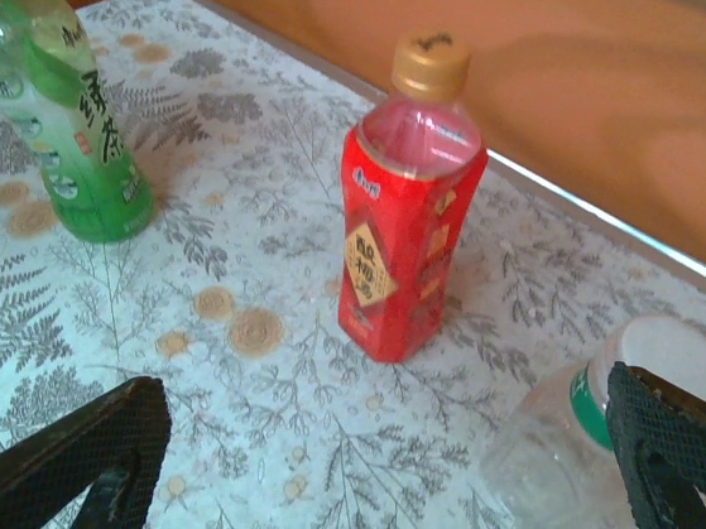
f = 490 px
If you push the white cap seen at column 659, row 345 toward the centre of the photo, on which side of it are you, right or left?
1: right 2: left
1: right
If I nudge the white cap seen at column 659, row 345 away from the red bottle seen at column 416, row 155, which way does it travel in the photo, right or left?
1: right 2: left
1: right
